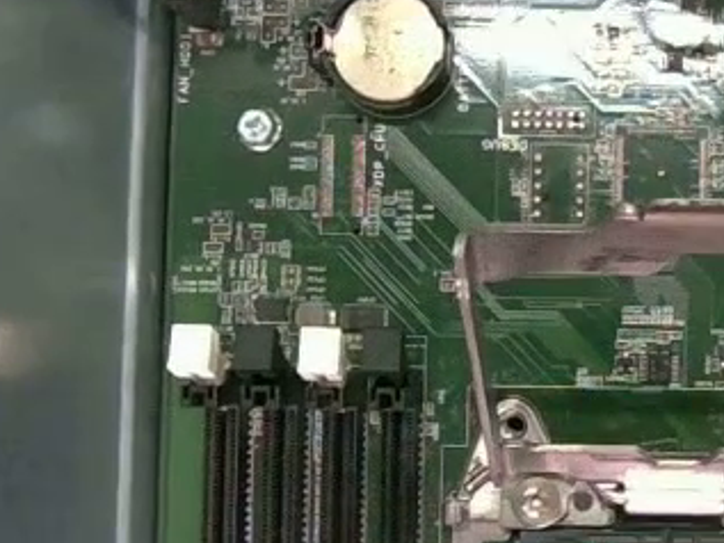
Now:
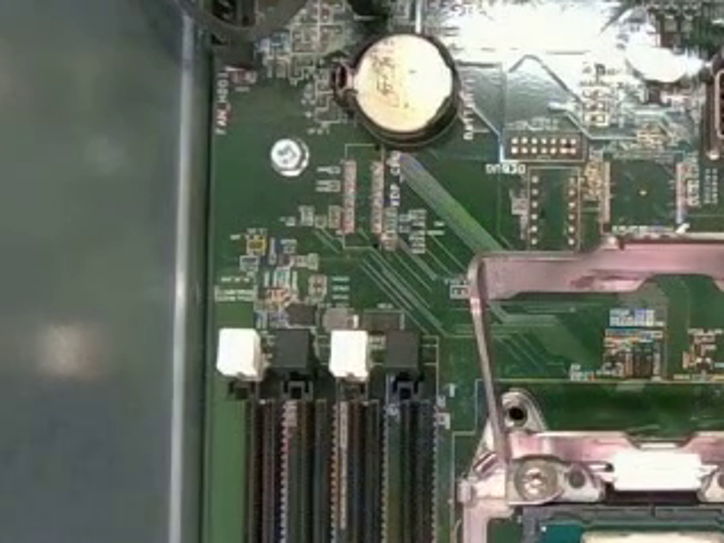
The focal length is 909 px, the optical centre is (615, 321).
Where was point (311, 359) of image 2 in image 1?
[278, 359]
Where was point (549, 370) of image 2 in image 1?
[552, 375]
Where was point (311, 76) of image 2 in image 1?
[285, 38]
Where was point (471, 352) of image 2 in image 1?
[462, 349]
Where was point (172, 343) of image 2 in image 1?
[121, 340]
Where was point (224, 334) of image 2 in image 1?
[178, 330]
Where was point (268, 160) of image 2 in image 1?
[235, 134]
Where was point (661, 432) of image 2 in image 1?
[680, 447]
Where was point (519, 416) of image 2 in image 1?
[518, 427]
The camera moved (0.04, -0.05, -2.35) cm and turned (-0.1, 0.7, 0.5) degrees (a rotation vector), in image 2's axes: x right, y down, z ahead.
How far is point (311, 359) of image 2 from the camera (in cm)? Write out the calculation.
Match in image 1: (278, 359)
Lens distortion: small
With the camera's turn undone = (278, 359) rotated by (0.1, -0.7, -0.5) degrees = (266, 361)
Disparity in x = 266 − 311 = -45 px
Pixels from centre = 266 − 615 = -349 px
Depth = (focal length × move right − pixels from centre × move ahead) ÷ disparity = (909 × 0.04 − (-349) × (-2.35)) ÷ (-45) = (36.36 − 820.15) ÷ (-45) = -783.79 ÷ (-45) = 17.4 cm
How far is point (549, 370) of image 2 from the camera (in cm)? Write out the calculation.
Match in image 1: (552, 375)
Lens distortion: small
With the camera's turn undone = (552, 375) rotated by (0.1, -0.7, -0.5) degrees = (541, 374)
Disparity in x = 541 − 549 = -8 px, too small to triangulate
Depth by eye ≈ 18.7 cm
